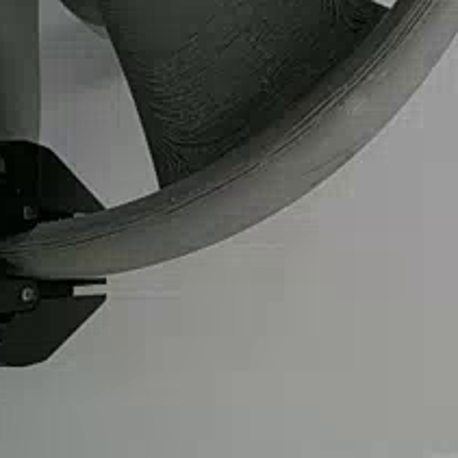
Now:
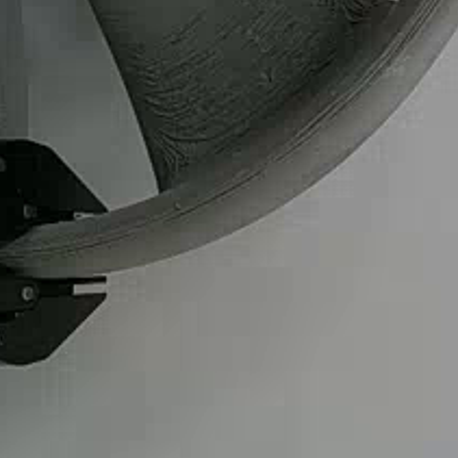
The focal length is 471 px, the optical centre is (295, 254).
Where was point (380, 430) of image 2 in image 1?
[272, 432]
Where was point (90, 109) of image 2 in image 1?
[107, 162]
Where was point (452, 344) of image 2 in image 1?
[333, 380]
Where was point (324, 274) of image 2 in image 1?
[253, 315]
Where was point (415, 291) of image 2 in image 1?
[315, 339]
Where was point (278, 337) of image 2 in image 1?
[212, 353]
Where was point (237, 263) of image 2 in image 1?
[193, 295]
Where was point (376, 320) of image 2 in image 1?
[284, 354]
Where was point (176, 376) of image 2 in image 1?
[133, 367]
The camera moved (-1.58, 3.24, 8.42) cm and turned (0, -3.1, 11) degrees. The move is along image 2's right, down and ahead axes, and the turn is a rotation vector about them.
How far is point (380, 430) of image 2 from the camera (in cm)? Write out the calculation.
In image 1: (272, 432)
Lens distortion: small
With the camera's turn undone = (272, 432) rotated by (0, 3.1, -11) degrees = (332, 431)
Parallax in x = 332 − 380 = -48 px
Pixels from centre = 332 − 295 = 37 px
Depth = (focal length × move right − pixels from centre × move ahead) ÷ parallax = (471 × (-1.58) − 37 × 8.42) ÷ (-48) = (-744.18 − 311.54) ÷ (-48) = -1055.72 ÷ (-48) = 22.0 cm
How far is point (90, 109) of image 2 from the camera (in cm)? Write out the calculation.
In image 1: (107, 162)
Lens distortion: small
With the camera's turn undone = (107, 162) rotated by (0, 3.1, -11) degrees = (122, 198)
Parallax in y = 198 − 109 = 89 px
Pixels from centre = 198 − 254 = -56 px
Depth = (focal length × move down − pixels from centre × move ahead) ÷ parallax = (471 × 3.24 − (-56) × 8.42) ÷ 89 = (1526.04 − (-471.52)) ÷ 89 = 1997.56 ÷ 89 = 22.4 cm
